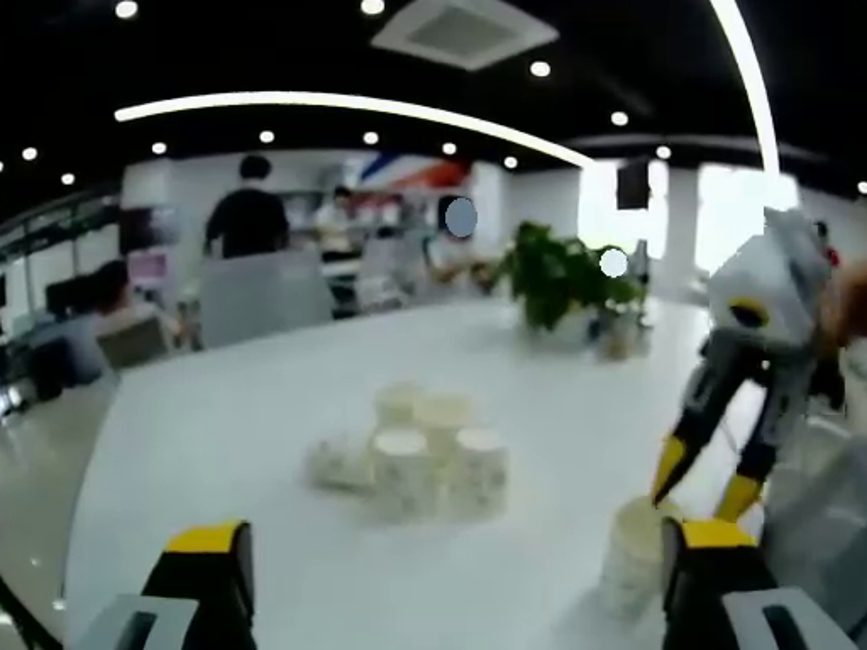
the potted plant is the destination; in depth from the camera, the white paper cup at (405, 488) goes farther
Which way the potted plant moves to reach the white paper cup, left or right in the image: left.
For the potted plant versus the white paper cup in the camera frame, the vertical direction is up.
